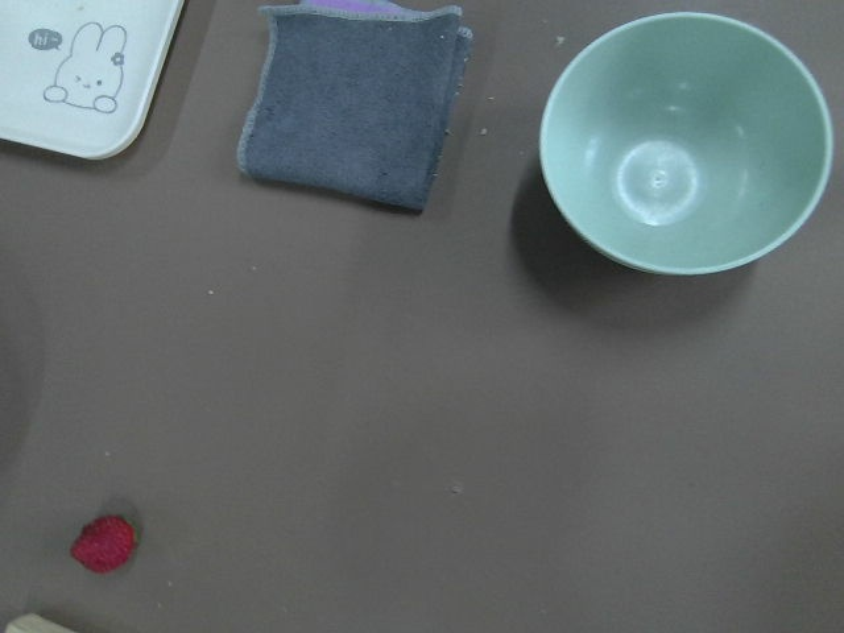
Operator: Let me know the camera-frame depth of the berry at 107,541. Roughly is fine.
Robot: Approximately 35 cm.
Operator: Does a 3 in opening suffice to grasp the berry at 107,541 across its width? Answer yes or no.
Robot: Yes
